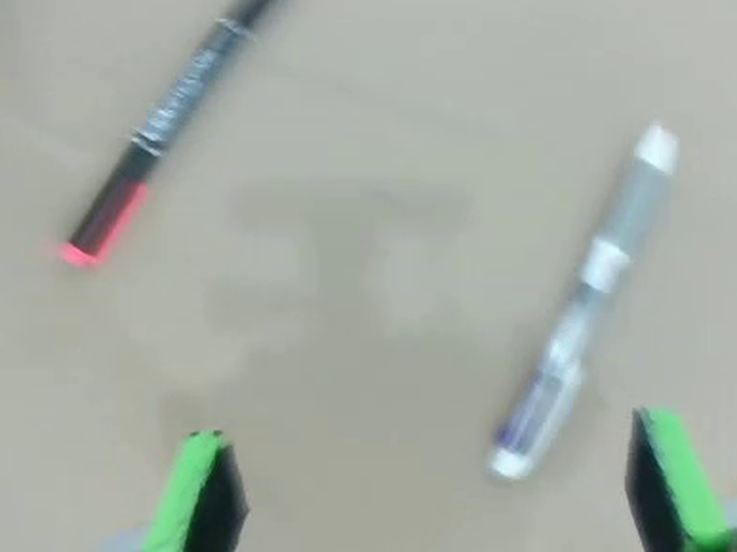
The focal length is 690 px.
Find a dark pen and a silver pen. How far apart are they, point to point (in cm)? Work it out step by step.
Dark pen: at (122, 195), depth: about 22.1 cm
Silver pen: at (524, 438), depth: about 24.7 cm
Difference in the image plane: about 16.5 cm
Depth difference = 24.7 - 22.1 = 2.6 cm
Distance = sqrt(difference in the image plane^2 + depth difference^2) = sqrt(16.5^2 + 2.6^2) = 16.7 cm
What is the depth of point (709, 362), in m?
0.260
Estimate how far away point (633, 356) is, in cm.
25.6
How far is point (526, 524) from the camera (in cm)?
25.3
